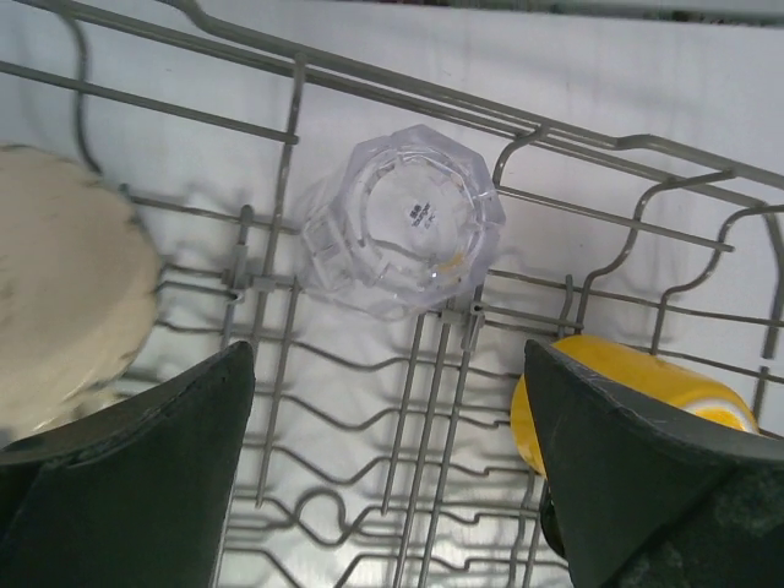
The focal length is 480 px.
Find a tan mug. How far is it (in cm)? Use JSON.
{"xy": [61, 295], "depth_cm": 14.6}
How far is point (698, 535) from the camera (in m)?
0.065
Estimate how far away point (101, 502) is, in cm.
7.2
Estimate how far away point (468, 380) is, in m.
0.280
